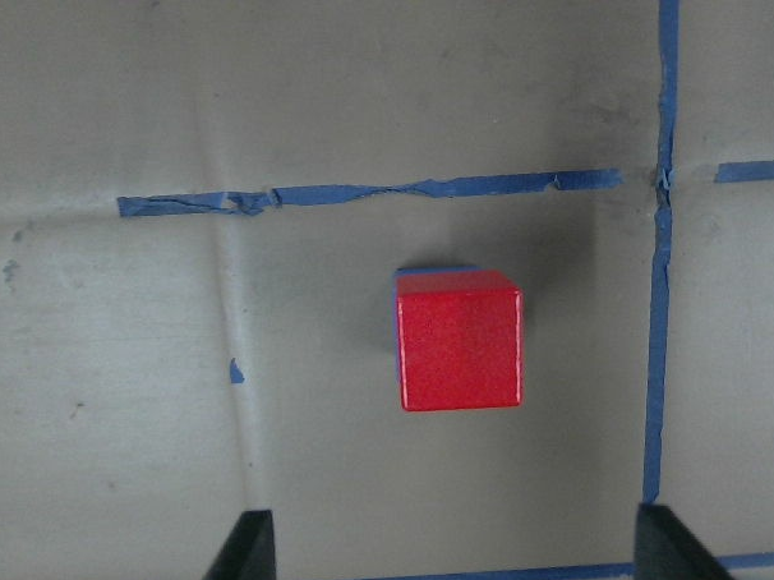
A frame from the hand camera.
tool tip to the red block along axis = 9.8 centimetres
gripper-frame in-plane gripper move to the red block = 1.0 centimetres right and 3.1 centimetres up
